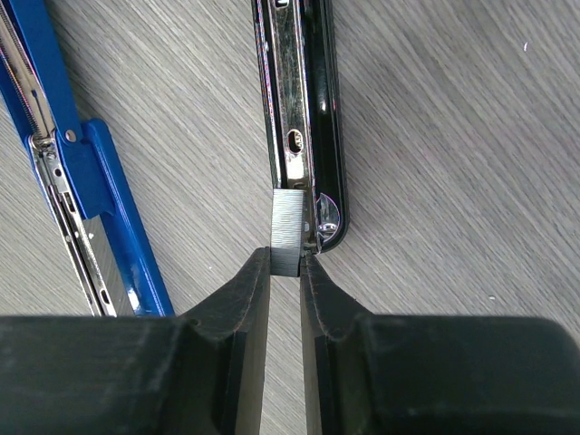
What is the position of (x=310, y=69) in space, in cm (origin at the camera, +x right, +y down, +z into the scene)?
(0.7, -5.7, 13.6)

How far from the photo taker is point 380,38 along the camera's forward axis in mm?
150

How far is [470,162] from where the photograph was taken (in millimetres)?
160

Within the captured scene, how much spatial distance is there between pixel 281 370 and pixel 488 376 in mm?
214

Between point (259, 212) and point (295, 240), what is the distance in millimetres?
57

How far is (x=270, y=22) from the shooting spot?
13.0cm

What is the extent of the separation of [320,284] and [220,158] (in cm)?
10.3

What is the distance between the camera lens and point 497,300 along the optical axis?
182mm

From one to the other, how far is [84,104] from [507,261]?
0.231m

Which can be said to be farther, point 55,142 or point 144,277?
point 144,277

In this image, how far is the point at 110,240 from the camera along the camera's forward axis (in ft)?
0.657

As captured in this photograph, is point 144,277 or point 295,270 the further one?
point 144,277

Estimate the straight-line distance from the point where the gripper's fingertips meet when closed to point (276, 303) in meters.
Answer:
0.067

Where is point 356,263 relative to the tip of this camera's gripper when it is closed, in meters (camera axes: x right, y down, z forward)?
(0.037, 0.007, 0.040)

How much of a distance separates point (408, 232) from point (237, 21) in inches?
5.02

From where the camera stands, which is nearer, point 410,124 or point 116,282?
point 410,124

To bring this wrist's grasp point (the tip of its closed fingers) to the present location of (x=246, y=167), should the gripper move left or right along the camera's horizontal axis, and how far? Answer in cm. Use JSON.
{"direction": "left", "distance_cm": 2.0}

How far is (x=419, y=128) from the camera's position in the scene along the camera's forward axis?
0.159 m

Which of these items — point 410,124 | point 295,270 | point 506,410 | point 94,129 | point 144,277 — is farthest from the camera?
point 144,277

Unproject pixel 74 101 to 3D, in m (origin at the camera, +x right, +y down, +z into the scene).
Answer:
(-0.107, -0.057, 0.174)

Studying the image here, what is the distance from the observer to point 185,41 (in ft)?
0.541

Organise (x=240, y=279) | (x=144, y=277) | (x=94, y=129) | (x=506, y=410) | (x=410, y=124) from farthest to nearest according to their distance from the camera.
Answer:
(x=144, y=277)
(x=94, y=129)
(x=410, y=124)
(x=240, y=279)
(x=506, y=410)

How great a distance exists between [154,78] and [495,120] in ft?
0.524

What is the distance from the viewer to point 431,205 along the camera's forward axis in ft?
0.559

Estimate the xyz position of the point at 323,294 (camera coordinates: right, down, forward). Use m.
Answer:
(0.009, 0.021, 0.095)

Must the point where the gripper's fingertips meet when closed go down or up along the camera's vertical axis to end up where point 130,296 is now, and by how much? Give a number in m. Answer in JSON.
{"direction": "down", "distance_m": 0.030}

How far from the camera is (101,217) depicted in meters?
0.195
